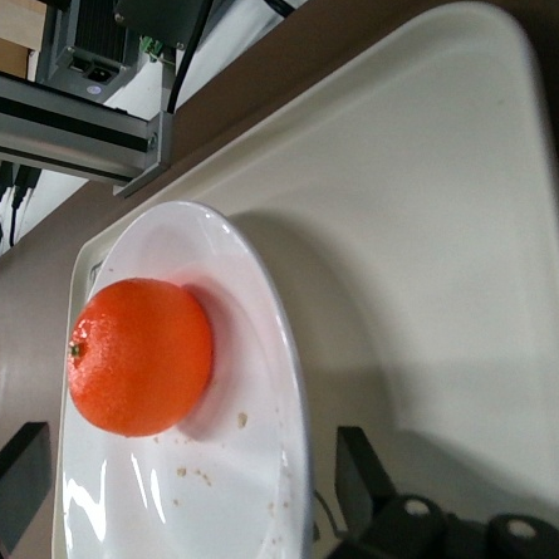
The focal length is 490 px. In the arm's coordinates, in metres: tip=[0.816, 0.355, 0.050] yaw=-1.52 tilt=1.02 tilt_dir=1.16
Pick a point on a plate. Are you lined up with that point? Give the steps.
Plate: pixel (217, 486)
Spot straight below the gripper: (283, 430)
Offset right in the picture ≈ -0.045 m
Offset up in the picture ≈ -0.026 m
Picture right, in the arm's axes = (cos(yaw), sin(yaw)) = (cos(-1.52), sin(-1.52)) = (0.051, -0.999)
Picture up, in the arm's axes = (-sin(yaw), cos(yaw)) = (0.999, 0.051)
Move = offset right * picture right + offset up * picture up = -0.045 * (0.051, -0.999) + (-0.026) * (0.999, 0.051) = (-0.028, 0.044) m
Target = tip + move = (0.816, 0.355) + (-0.028, 0.044) = (0.788, 0.399) m
Distance to move = sqrt((-0.028)^2 + 0.044^2) = 0.052 m
Lined up (within 0.02 m)? 0.052 >= 0.02, so no
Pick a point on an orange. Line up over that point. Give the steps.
Orange: pixel (142, 342)
Spot straight below the gripper: (283, 430)
Offset right in the picture ≈ -0.047 m
Offset up in the picture ≈ 0.035 m
Picture right, in the arm's axes = (cos(yaw), sin(yaw)) = (cos(-1.52), sin(-1.52)) = (0.051, -0.999)
Picture up, in the arm's axes = (-sin(yaw), cos(yaw)) = (0.999, 0.051)
Move = offset right * picture right + offset up * picture up = -0.047 * (0.051, -0.999) + 0.035 * (0.999, 0.051) = (0.033, 0.049) m
Target = tip + move = (0.816, 0.355) + (0.033, 0.049) = (0.849, 0.404) m
Distance to move = sqrt(0.033^2 + 0.049^2) = 0.059 m
Lined up before the move (within 0.02 m)? 0.059 >= 0.02, so no
